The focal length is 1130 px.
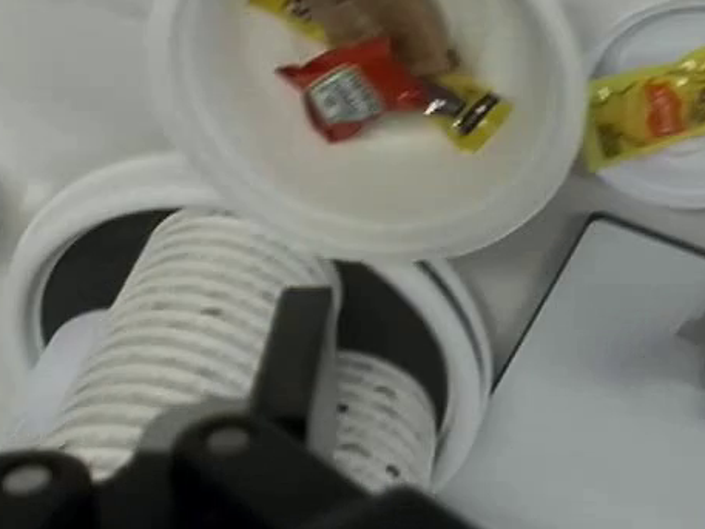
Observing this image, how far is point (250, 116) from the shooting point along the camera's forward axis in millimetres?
440

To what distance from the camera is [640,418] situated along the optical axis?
0.555m

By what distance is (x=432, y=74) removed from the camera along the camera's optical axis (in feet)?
1.377

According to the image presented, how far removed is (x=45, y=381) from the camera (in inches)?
19.85

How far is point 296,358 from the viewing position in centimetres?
13.4

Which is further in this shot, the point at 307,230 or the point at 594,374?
the point at 594,374

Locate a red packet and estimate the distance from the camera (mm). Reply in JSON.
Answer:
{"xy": [343, 91], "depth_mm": 426}

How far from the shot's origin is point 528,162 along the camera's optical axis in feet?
1.364

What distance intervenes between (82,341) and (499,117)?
0.209 meters

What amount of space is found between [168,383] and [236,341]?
0.096 ft

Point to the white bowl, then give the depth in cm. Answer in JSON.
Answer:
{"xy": [386, 199], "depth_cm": 44.4}

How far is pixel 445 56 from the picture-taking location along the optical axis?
0.416 meters

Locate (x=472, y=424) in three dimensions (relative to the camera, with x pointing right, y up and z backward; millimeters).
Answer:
(56, -74, -529)

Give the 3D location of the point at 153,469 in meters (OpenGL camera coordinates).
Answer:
(-0.020, -0.021, -0.120)

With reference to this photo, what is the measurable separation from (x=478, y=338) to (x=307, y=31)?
0.537ft

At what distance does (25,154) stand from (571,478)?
0.313m

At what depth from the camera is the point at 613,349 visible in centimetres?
52.1

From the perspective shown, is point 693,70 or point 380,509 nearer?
point 380,509

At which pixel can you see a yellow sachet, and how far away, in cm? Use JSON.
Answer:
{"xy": [690, 99], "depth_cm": 41.7}
